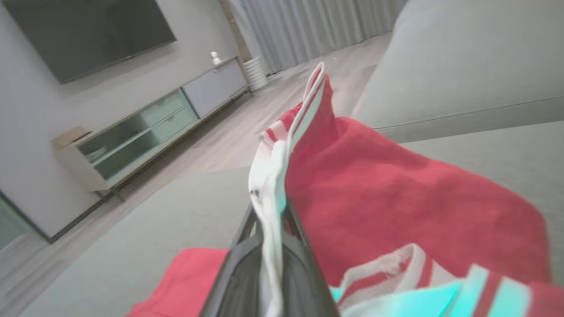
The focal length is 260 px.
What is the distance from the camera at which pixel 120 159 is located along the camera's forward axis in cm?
185.7

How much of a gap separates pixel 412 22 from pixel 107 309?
1.226 meters

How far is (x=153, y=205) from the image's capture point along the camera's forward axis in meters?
0.481

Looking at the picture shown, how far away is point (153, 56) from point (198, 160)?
4.138ft

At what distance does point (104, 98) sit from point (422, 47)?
2233 millimetres

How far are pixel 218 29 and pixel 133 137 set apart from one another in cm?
188.1

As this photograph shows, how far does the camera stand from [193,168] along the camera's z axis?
69.06 inches

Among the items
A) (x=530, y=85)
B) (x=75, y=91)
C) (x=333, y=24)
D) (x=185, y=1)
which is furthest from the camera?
(x=333, y=24)

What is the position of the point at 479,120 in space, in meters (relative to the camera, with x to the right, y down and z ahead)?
(0.291, -0.056, 0.394)

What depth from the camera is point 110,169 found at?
1795mm

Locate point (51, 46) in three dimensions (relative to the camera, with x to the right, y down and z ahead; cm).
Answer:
(-161.1, -79.2, 173.5)

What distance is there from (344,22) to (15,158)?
3352 millimetres

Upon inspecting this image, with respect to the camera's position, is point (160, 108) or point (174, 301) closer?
point (174, 301)

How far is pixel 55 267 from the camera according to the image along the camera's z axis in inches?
50.28

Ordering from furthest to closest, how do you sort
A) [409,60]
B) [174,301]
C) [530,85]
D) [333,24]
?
[333,24] → [409,60] → [530,85] → [174,301]

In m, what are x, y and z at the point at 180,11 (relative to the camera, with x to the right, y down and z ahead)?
(-1.062, -1.530, 2.754)

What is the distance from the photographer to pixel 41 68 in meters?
1.711

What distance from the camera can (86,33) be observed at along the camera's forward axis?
1.930 m

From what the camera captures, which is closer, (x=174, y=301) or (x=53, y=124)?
(x=174, y=301)

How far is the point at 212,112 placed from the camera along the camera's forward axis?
2.541 metres

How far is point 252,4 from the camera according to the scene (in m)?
3.561

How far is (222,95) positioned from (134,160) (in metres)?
1.126

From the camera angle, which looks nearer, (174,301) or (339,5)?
(174,301)
